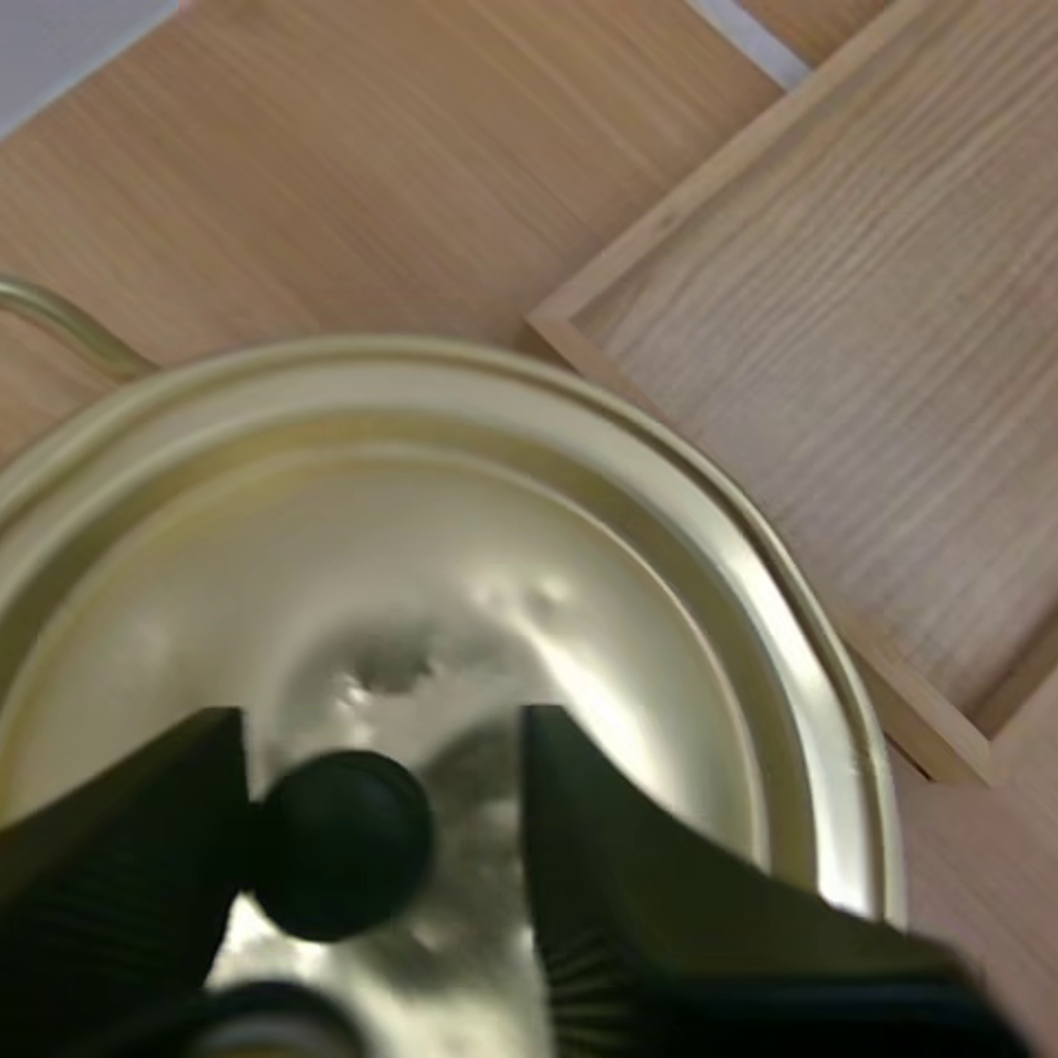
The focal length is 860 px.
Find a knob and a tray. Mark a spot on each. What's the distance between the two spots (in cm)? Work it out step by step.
Knob: pixel (342, 838), depth: about 11.9 cm
Tray: pixel (904, 309), depth: about 24.2 cm
Gap across the image: about 17.5 cm
Depth gap = 24.2 - 11.9 = 12.3 cm
Straight-line distance = sqrt(gap across the image^2 + depth gap^2) = sqrt(17.5^2 + 12.3^2) = 21.4 cm
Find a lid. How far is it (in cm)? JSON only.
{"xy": [417, 532], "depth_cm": 15.7}
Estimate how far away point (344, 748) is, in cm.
14.1
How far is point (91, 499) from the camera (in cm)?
15.2
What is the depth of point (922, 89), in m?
0.257
